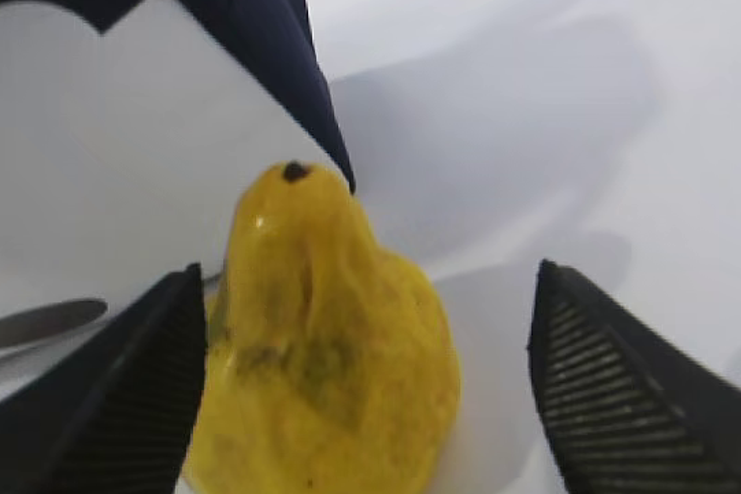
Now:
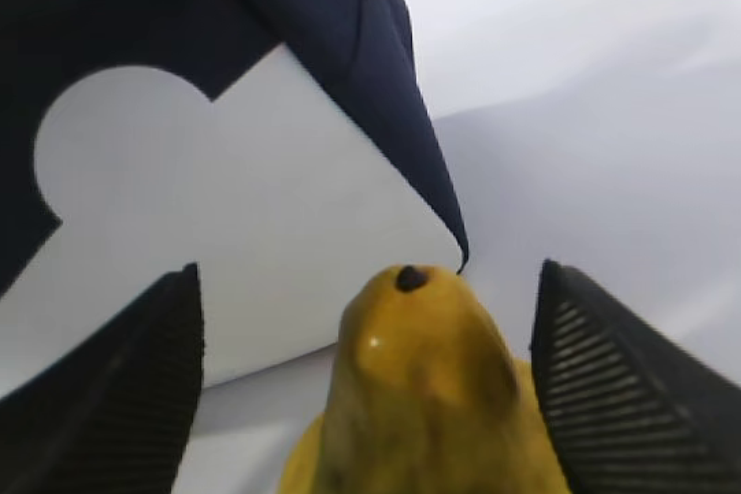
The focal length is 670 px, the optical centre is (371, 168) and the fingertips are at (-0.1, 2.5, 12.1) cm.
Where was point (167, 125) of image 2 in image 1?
[63, 54]
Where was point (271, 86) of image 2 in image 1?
[157, 23]
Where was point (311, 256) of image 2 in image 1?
[201, 179]
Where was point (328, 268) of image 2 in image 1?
[217, 191]
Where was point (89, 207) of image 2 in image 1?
out of view
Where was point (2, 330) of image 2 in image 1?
out of view
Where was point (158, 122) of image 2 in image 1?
[54, 51]
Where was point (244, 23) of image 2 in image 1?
out of view
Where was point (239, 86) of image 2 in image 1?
[126, 22]
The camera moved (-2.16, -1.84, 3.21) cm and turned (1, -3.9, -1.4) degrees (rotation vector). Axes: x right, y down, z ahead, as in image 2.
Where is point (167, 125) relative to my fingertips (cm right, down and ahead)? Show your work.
In image 1: (63, 54)
Lens distortion: small
Without the rotation = (63, 54) rotated by (-1, 3.9, 1.4) degrees = (120, 62)
Shift in y = 62 − 125 = -63 px
Pixels from centre = 62 − 168 = -106 px
Depth = (focal length × move down − pixels from centre × move ahead) / shift = (670 × (-1.84) − (-106) × 3.21) / (-63) = (-1232.8 − (-340.26)) / (-63) = -892.54 / (-63) = 14.2 cm
Right of the camera = (x − centre x) × depth / focal length = (167 − 371) × 14.2 / 670 = -4.3 cm
Down from the camera = (y − centre y) × depth / focal length = (125 − 168) × 14.2 / 670 = -0.9 cm
Offset = (right, down, depth) − fingertips = (-4.3, -0.9, 14.2) − (-0.1, 2.5, 12.1) = (-4.2, -3.4, 2.1) cm
Between the fingers? no
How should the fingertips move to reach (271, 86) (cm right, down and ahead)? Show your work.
In image 1: (157, 23)
Lens distortion: small
Without the rotation = (157, 23) rotated by (-1, 3.9, 1.4) degrees = (210, 33)
Shift in x = 210 − 271 = -61 px
Pixels from centre = 210 − 371 = -161 px
Depth = (focal length × move right − pixels from centre × move ahead) / shift = (670 × (-2.16) − (-161) × 3.21) / (-61) = (-1447.2 − (-516.81)) / (-61) = -930.39 / (-61) = 15.3 cm
Right of the camera = (x − centre x) × depth / focal length = (271 − 371) × 15.3 / 670 = -2.3 cm
Down from the camera = (y − centre y) × depth / focal length = (86 − 168) × 15.3 / 670 = -1.9 cm
Offset = (right, down, depth) − fingertips = (-2.3, -1.9, 15.3) − (-0.1, 2.5, 12.1) = (-2.2, -4.4, 3.2) cm
Between the fingers? no
